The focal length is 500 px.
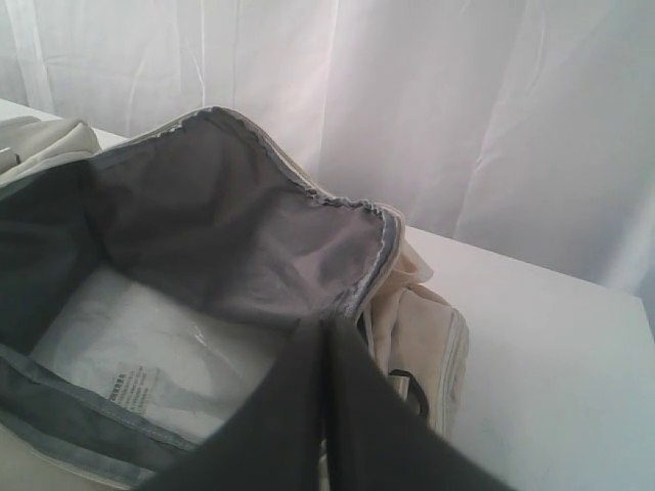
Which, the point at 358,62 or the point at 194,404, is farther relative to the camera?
the point at 358,62

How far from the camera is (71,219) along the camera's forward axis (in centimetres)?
44.5

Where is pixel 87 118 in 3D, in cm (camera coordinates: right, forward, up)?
(-47.1, 100.4, 20.8)

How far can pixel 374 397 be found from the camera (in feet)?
0.27

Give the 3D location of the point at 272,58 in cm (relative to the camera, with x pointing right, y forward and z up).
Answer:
(-8.4, 79.3, 25.8)

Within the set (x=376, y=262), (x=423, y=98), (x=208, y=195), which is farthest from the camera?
(x=423, y=98)

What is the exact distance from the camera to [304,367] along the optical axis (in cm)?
9.2

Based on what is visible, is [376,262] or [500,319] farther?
[500,319]

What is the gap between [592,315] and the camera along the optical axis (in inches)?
26.30

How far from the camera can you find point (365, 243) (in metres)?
0.39

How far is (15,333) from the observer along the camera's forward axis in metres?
0.37

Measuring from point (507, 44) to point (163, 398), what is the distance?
587 millimetres

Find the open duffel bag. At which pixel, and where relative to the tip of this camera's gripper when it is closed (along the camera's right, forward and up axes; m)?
[225,204], offset (-0.105, 0.412, 0.053)

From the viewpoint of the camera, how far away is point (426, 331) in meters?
0.40

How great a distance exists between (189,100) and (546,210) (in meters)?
0.62

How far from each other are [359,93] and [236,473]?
2.388ft

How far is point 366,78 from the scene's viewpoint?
736 millimetres

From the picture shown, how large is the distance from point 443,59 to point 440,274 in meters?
0.29
